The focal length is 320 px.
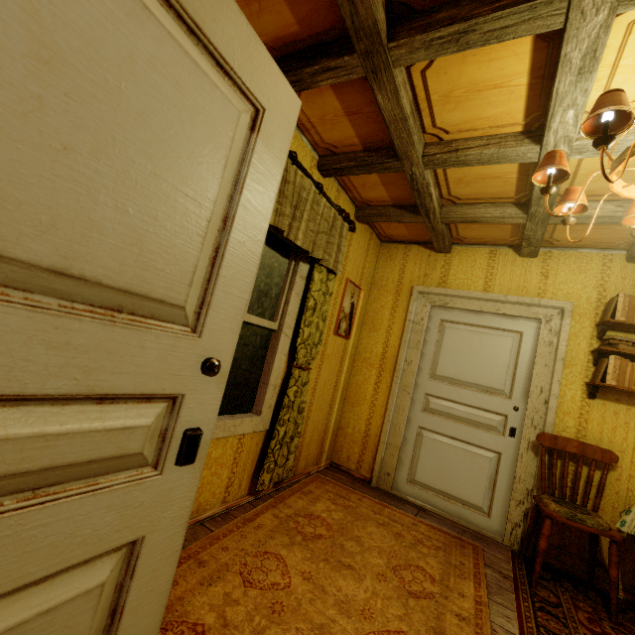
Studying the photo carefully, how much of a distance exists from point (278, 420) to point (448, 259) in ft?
8.68

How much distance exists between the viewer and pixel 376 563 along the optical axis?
2.18 meters

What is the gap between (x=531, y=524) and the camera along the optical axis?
2709 millimetres

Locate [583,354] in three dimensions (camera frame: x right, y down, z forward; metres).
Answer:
(2.48, 0.35, 2.96)

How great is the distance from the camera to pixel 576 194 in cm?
171

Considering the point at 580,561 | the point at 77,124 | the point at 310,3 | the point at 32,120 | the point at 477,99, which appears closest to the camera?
the point at 32,120

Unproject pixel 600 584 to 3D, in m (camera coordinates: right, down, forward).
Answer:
(2.32, 2.19, 2.60)

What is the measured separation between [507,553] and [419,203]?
3185 mm

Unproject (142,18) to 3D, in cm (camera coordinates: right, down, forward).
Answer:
(-34, -59, 62)

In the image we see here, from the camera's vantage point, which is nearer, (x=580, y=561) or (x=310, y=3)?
(x=310, y=3)

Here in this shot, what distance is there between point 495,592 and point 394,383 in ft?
6.22

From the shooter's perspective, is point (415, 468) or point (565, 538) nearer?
point (565, 538)

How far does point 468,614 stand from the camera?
1905 millimetres

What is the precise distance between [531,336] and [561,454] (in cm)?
111

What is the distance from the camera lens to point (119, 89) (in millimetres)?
608

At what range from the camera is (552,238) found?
3.09 m

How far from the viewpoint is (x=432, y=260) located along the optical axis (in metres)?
3.81

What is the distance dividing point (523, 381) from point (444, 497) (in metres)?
1.45

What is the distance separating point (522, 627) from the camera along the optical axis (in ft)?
6.28

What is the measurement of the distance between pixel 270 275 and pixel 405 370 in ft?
6.73

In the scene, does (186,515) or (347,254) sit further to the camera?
(347,254)

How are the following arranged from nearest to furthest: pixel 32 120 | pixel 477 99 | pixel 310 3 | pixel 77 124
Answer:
1. pixel 32 120
2. pixel 77 124
3. pixel 310 3
4. pixel 477 99

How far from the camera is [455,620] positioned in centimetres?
183
